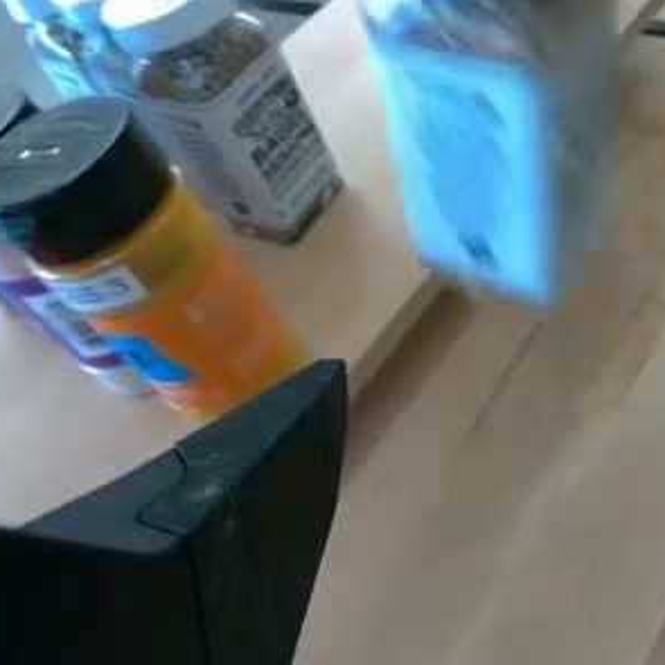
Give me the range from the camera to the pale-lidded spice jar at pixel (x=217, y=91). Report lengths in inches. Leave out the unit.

9.9

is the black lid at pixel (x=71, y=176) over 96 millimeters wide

Nope

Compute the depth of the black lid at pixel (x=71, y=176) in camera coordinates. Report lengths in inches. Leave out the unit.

6.8

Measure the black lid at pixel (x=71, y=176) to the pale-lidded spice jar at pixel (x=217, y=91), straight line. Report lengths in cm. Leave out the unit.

8.9

